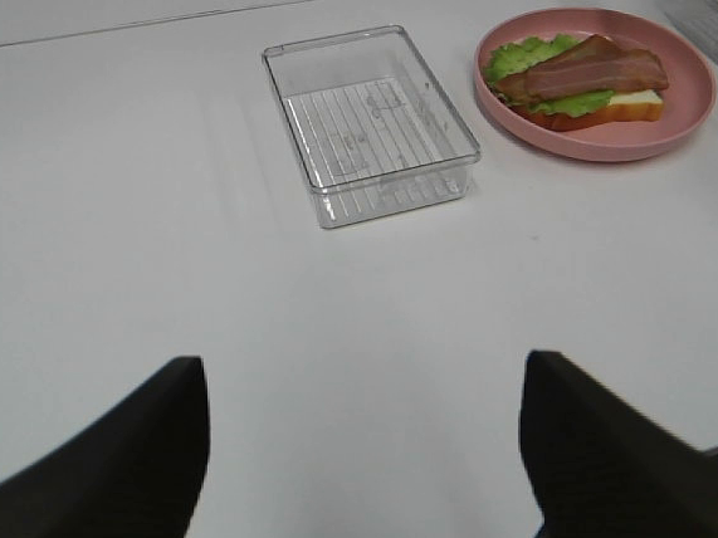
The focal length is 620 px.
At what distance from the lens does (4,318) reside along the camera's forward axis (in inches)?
16.93

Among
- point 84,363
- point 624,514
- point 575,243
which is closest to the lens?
point 624,514

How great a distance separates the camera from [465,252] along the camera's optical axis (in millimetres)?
463

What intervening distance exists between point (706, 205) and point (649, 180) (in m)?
0.046

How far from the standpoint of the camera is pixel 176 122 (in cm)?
55.6

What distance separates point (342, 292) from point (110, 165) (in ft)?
0.780

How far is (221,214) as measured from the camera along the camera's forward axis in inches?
19.20

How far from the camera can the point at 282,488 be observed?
358 millimetres

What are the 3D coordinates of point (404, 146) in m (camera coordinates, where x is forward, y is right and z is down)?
(0.535, 0.039, -0.107)

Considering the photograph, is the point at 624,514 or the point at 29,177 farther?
the point at 29,177

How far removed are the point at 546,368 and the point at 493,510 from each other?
0.888 ft

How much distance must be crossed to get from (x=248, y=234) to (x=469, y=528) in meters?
0.255

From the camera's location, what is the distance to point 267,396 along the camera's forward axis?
0.393 metres

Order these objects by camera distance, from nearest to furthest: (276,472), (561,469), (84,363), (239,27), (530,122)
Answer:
1. (561,469)
2. (276,472)
3. (84,363)
4. (530,122)
5. (239,27)

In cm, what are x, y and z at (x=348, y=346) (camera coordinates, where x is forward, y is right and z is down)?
(41.4, -0.7, 5.1)

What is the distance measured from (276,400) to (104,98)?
0.358 meters

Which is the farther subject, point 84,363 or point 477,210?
point 477,210

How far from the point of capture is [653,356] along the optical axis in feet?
1.338

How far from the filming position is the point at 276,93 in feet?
1.688

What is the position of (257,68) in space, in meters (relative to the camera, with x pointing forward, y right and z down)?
(0.607, -0.101, -0.199)

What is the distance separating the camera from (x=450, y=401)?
0.389 meters

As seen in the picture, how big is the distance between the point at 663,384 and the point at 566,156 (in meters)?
0.205
